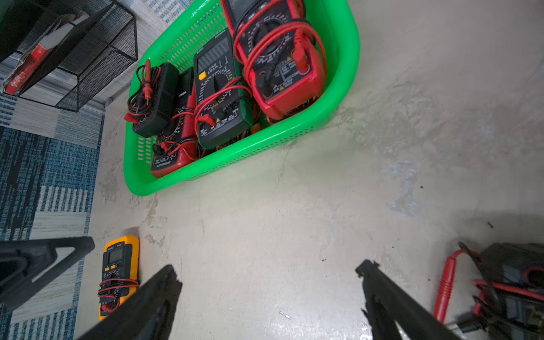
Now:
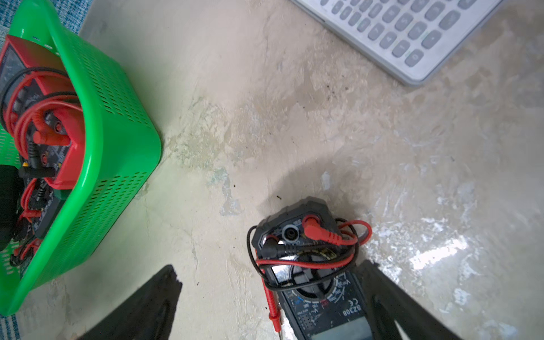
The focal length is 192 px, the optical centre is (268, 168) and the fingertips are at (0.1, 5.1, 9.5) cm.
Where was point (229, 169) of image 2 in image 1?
[422, 167]
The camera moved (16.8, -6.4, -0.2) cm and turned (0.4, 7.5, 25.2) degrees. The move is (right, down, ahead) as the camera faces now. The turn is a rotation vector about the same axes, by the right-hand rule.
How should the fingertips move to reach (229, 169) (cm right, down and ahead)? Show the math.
Same point in image 1: (422, 167)
Lens distortion: small
Corrected for the turn = (422, 167) rotated by (-0.4, -7.5, -25.2) degrees = (372, 114)
Disparity in x = 372 - 229 = 143 px
Pixels from centre = 372 - 268 = 104 px
Depth = (focal length · move right - pixels from centre · move ahead) / disparity = (192 · 16.8 - 104 · (-0.2)) / 143 = (3225.6 - (-20.8)) / 143 = 3246.4 / 143 = 22.7 cm
Right of the camera = (x - centre x) · depth / focal length = (229 - 268) · 22.7 / 192 = -4.6 cm
Down from the camera = (y - centre y) · depth / focal length = (169 - 168) · 22.7 / 192 = 0.1 cm
Offset = (right, down, depth) - fingertips = (-4.6, 0.1, 22.7) - (0.1, 5.1, 9.5) = (-4.7, -5.0, 13.2) cm
Between the fingers? no
